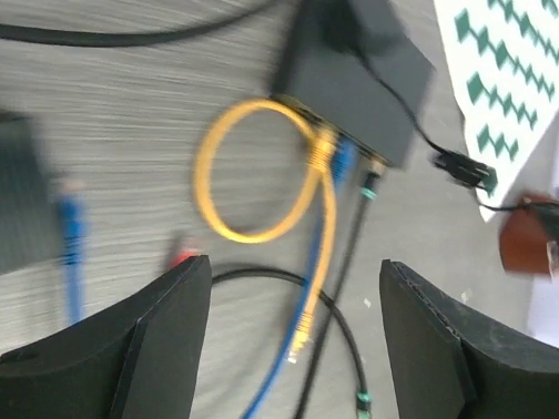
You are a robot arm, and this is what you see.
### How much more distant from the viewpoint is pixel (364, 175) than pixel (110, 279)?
~0.146m.

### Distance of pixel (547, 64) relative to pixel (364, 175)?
~0.451m.

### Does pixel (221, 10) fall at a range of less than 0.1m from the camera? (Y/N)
N.

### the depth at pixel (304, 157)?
~0.368m.

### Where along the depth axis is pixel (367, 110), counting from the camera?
~0.368m.

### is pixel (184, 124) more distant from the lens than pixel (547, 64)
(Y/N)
N.

